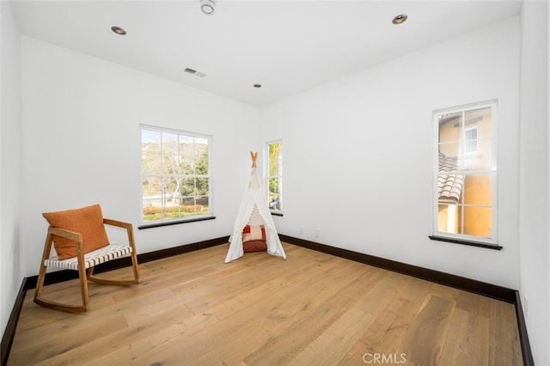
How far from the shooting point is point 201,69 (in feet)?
10.7

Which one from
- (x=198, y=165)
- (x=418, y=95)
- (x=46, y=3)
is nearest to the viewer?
(x=46, y=3)

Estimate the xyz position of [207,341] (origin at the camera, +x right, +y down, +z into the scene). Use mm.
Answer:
(-513, 1205, 1705)

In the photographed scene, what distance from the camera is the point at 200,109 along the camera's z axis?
158 inches

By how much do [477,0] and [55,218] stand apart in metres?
4.51

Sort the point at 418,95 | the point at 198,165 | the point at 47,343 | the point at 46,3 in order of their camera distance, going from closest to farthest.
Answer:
the point at 47,343 < the point at 46,3 < the point at 418,95 < the point at 198,165

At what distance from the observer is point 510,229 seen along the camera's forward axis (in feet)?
7.34

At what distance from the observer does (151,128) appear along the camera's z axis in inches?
139

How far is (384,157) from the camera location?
10.1ft

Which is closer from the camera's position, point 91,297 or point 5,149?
point 5,149

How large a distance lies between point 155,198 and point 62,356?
2296mm

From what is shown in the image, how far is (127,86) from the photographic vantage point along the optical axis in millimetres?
3219

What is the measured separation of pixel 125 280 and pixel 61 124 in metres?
2.05

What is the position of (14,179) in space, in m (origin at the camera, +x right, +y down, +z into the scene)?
(-2.40, -0.03, 2.07)

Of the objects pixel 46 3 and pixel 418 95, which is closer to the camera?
pixel 46 3

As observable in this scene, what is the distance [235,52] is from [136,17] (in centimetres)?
108

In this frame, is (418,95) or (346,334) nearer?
(346,334)

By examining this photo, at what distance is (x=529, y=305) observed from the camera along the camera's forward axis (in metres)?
1.52

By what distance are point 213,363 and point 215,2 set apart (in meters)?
2.90

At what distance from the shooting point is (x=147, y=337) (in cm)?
175

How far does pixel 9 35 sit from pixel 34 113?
2.82 feet

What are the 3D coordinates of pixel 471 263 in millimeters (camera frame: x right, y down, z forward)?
(2131, 872, 2436)

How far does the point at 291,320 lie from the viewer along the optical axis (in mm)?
1956
